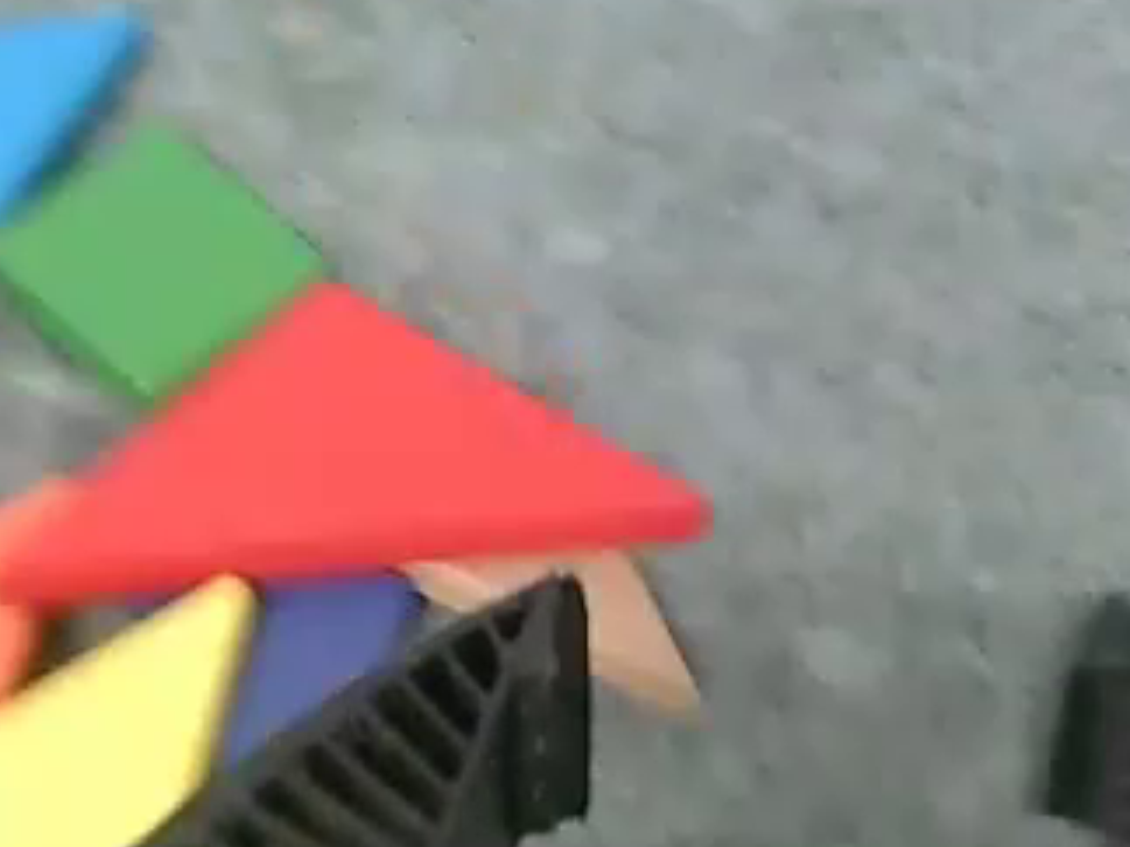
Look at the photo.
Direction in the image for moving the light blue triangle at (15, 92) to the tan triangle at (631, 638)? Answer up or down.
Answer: down
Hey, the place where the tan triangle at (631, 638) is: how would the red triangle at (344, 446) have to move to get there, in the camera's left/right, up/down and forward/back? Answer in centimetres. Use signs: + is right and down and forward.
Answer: [3.8, 2.8, 1.2]
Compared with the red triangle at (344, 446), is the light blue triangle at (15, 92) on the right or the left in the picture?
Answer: left
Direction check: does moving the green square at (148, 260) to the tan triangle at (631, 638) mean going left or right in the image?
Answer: right
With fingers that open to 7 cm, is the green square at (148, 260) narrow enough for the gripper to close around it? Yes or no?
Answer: yes
